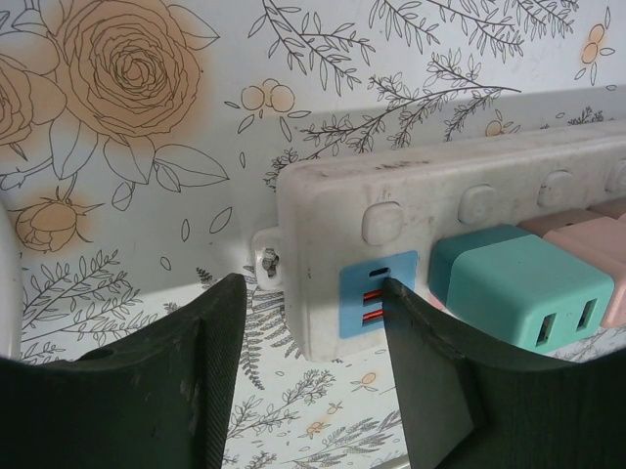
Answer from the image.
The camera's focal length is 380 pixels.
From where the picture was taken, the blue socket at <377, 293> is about 14.7 centimetres away.
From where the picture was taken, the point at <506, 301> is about 11.7 centimetres away.
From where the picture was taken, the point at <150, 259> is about 14.2 centimetres away.
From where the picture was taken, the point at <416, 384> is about 9.6 centimetres away.
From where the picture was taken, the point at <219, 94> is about 12.7 centimetres away.
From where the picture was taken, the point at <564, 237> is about 14.5 centimetres away.
